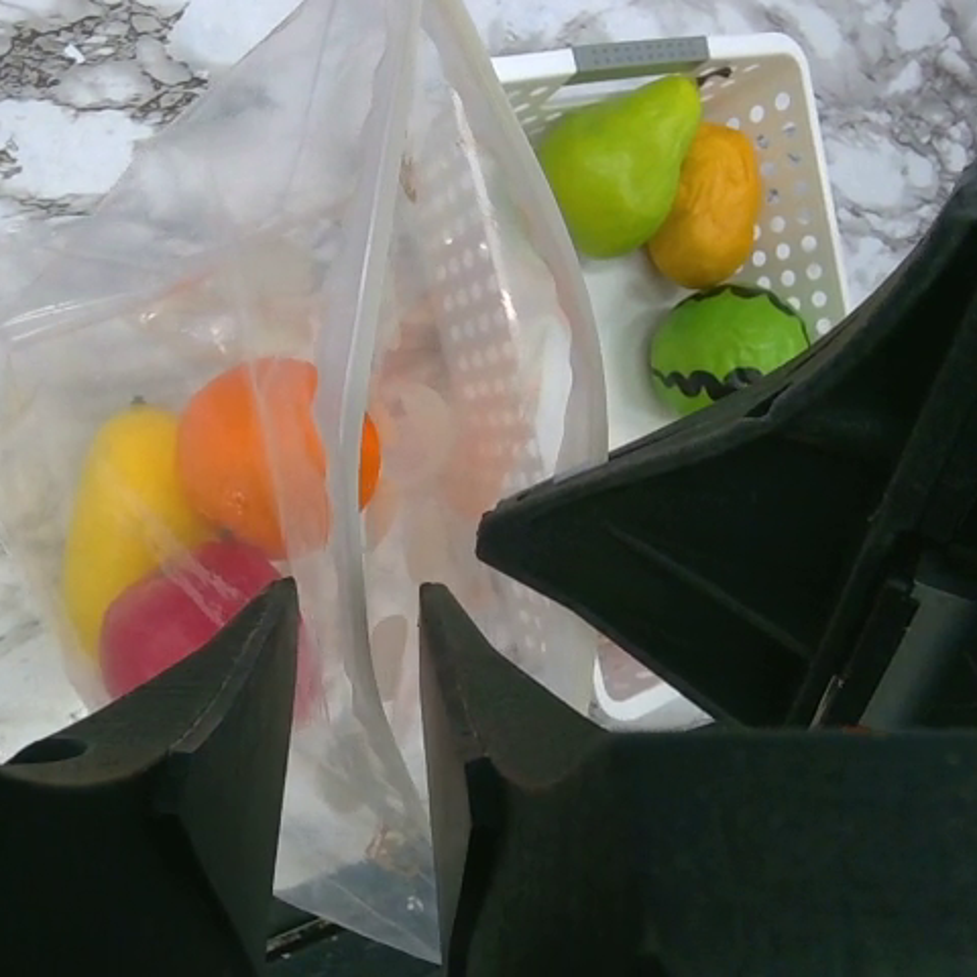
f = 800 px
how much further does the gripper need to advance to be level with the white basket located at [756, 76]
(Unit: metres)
around 0.35m
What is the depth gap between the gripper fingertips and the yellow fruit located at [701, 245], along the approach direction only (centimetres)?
around 29cm
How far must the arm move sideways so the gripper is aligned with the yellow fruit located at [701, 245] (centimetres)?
right 17cm
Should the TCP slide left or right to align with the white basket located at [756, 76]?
right
